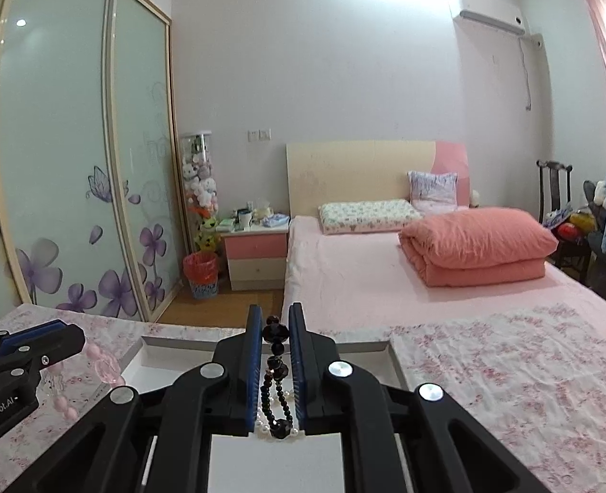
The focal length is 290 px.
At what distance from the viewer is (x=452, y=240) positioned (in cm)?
108.0

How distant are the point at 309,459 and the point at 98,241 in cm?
147.0

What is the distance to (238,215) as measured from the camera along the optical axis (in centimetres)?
213.5

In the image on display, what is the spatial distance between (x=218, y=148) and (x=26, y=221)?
5.267ft

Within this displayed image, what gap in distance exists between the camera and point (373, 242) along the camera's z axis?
5.460 ft

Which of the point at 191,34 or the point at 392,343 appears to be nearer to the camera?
the point at 392,343

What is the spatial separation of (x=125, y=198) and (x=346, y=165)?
153.6cm

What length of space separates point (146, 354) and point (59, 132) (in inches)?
47.67

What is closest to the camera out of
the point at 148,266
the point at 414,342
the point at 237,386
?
the point at 237,386

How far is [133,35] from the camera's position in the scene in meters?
1.325

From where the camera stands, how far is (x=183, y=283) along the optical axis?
7.249 ft

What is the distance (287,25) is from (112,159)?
166.4 centimetres

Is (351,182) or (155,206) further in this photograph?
(351,182)

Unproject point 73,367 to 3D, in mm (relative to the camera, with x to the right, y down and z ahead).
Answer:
(-327, 181, 305)

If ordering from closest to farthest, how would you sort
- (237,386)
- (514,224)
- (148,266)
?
(237,386), (514,224), (148,266)

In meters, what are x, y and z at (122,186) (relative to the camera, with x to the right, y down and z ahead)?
(-1.007, -0.336, 1.403)

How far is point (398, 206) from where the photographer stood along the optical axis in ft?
6.537

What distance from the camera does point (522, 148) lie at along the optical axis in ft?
6.945

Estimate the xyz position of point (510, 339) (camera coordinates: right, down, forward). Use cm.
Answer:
(31.0, 13.7, 34.1)

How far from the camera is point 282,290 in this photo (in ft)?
6.866

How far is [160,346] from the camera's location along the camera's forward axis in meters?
0.347

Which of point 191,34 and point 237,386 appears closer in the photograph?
point 237,386

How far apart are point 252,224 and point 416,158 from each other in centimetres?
135.5
